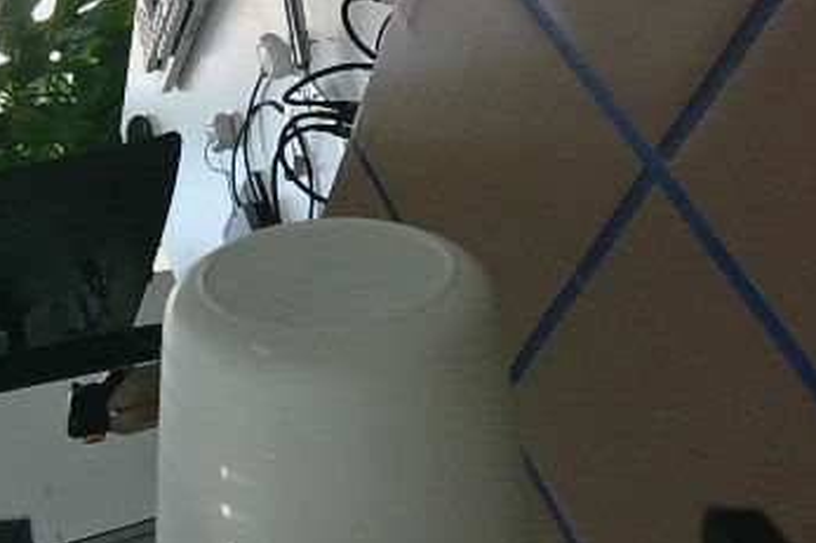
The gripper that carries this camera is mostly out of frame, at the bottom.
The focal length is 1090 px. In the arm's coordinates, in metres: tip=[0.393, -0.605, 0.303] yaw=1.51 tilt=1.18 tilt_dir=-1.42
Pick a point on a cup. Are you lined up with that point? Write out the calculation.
Cup: at (337, 473)
Where the gripper would land, going straight down: right of the image
Offset right in the image ≈ -0.030 m
Offset up in the image ≈ -0.011 m
Image right, in the arm's axes = (cos(yaw), sin(yaw)) = (cos(1.51), sin(1.51)) = (0.061, 0.998)
Image up, in the arm's axes = (-sin(yaw), cos(yaw)) = (-0.998, 0.061)
Move = offset right * image right + offset up * image up = -0.030 * (0.061, 0.998) + (-0.011) * (-0.998, 0.061) = (0.009, -0.031) m
Goal = tip + move = (0.393, -0.605) + (0.009, -0.031) = (0.402, -0.636) m
Distance to move = sqrt(0.009^2 + (-0.031)^2) = 0.032 m
Lined up (within 0.02 m)? 0.032 >= 0.02, so no
